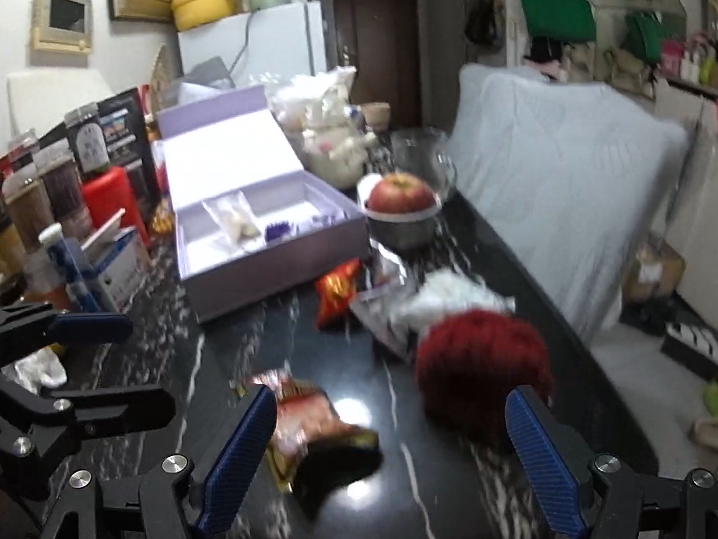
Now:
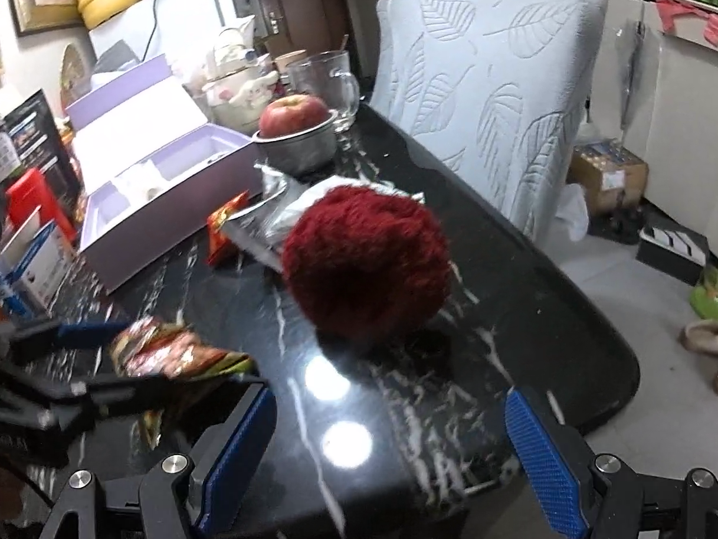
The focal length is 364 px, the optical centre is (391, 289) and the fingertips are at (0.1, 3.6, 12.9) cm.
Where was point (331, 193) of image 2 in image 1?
[472, 313]
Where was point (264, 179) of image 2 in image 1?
[379, 258]
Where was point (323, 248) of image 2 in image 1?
[468, 363]
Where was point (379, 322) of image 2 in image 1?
[487, 416]
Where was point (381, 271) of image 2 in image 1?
[507, 385]
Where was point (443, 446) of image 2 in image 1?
[520, 509]
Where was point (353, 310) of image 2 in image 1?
[466, 403]
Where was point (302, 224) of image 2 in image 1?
[449, 336]
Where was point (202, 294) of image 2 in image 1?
[309, 352]
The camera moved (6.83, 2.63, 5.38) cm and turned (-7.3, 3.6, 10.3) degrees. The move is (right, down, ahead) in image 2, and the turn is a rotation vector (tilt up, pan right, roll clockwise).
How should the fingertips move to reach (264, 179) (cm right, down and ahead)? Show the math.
Match in image 1: (379, 258)
Lens distortion: too large to triangulate
Depth by eye ≈ 29.3 cm
Right of the camera ≈ -11.1 cm
Down from the camera ≈ -9.6 cm
From the fingertips = (right, down, depth) - fingertips = (-11.1, -9.6, 29.3) - (0.1, 3.6, 12.9) = (-11.2, -13.2, 16.4) cm
Between the fingers? no
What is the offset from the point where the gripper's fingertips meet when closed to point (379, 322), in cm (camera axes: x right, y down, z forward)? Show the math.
Match in image 1: (487, 416)
Lens distortion: too large to triangulate
Depth by eye ≈ 17.5 cm
Right of the camera = (x - centre x) × depth / focal length = (379 - 391) × 17.5 / 364 = -0.6 cm
Down from the camera = (y - centre y) × depth / focal length = (322 - 289) × 17.5 / 364 = 1.6 cm
From the fingertips = (right, down, depth) - fingertips = (-0.6, 1.6, 17.5) - (0.1, 3.6, 12.9) = (-0.7, -2.0, 4.6) cm
Between the fingers? no
